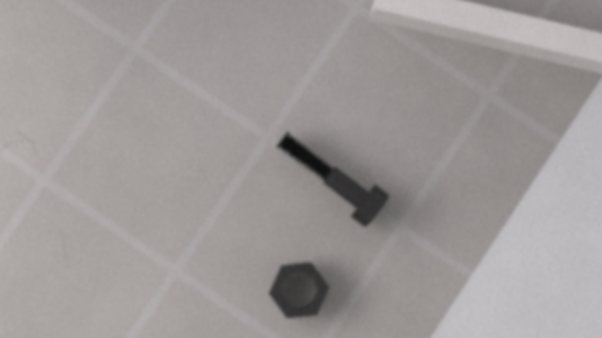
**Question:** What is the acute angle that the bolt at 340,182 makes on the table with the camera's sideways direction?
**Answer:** Around 37 degrees

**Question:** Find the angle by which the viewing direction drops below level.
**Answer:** Around 86 degrees

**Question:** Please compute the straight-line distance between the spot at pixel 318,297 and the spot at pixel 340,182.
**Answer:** Around 4.2 cm

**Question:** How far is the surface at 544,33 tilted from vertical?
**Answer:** Around 90 degrees

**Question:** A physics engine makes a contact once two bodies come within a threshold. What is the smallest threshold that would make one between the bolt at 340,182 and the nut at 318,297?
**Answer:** Around 2.1 cm

